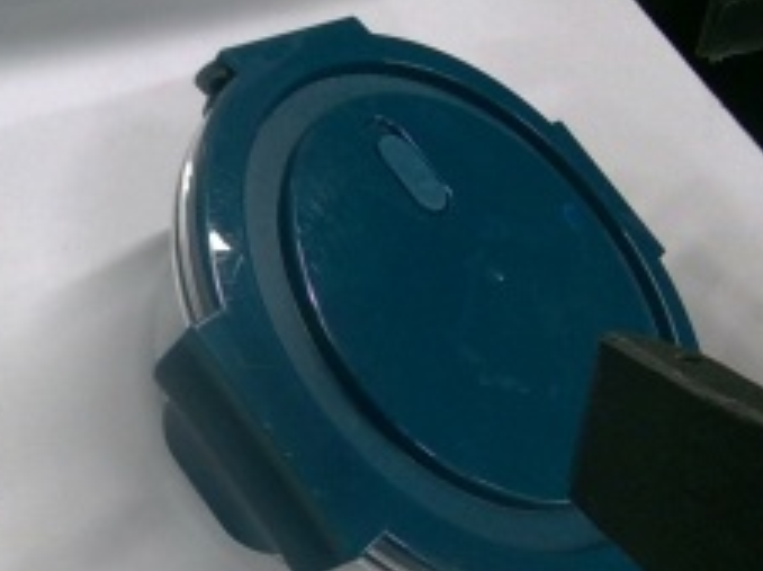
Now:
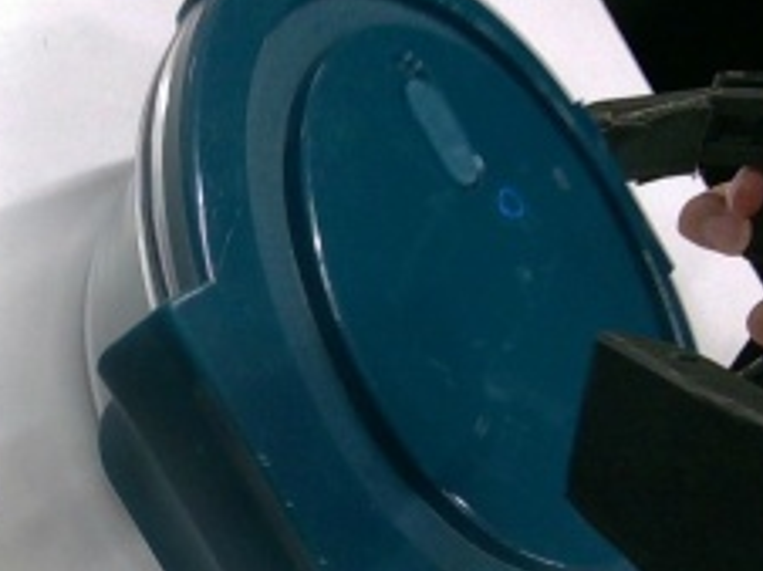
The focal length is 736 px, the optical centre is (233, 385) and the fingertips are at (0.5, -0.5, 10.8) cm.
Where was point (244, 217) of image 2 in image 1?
[246, 261]
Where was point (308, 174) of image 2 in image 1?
[296, 222]
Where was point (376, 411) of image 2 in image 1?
[360, 386]
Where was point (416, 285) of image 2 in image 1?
[391, 293]
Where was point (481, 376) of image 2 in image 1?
[454, 354]
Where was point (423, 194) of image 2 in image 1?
[396, 223]
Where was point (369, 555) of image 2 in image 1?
[355, 490]
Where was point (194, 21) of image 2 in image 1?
[207, 119]
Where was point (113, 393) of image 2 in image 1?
[167, 395]
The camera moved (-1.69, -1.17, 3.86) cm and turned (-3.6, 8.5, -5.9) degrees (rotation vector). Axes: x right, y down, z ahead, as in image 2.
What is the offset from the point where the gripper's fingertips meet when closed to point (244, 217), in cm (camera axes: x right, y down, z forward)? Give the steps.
Same point in image 1: (246, 261)
Lens distortion: small
Without the rotation = (246, 261) rotated by (3.6, -8.5, 5.9) degrees = (151, 208)
Shift in x = 151 - 244 = -93 px
Pixels from centre = 151 - 233 = -82 px
Depth = (focal length * move right - pixels from centre * move ahead) / shift = (736 * (-1.69) - (-82) * 3.86) / (-93) = (-1243.84 - (-316.52)) / (-93) = -927.32 / (-93) = 10.0 cm
Right of the camera = (x - centre x) * depth / focal length = (244 - 233) * 10.0 / 736 = 0.1 cm
Down from the camera = (y - centre y) * depth / focal length = (217 - 385) * 10.0 / 736 = -2.3 cm
From the fingertips = (right, down, depth) - fingertips = (0.1, -2.3, 10.0) - (0.5, -0.5, 10.8) = (-0.4, -1.8, -0.8) cm
Is that point where the fingertips would close? no
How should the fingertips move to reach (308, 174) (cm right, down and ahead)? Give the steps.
Same point in image 1: (296, 222)
Lens distortion: small
Without the rotation = (296, 222) rotated by (3.6, -8.5, 5.9) degrees = (206, 175)
Shift in x = 206 - 308 = -102 px
Pixels from centre = 206 - 233 = -27 px
Depth = (focal length * move right - pixels from centre * move ahead) / shift = (736 * (-1.69) - (-27) * 3.86) / (-102) = (-1243.84 - (-104.22)) / (-102) = -1139.62 / (-102) = 11.2 cm
Right of the camera = (x - centre x) * depth / focal length = (308 - 233) * 11.2 / 736 = 1.1 cm
Down from the camera = (y - centre y) * depth / focal length = (174 - 385) * 11.2 / 736 = -3.2 cm
From the fingertips = (right, down, depth) - fingertips = (1.1, -3.2, 11.2) - (0.5, -0.5, 10.8) = (0.6, -2.7, 0.4) cm
Is that point where the fingertips would close? no
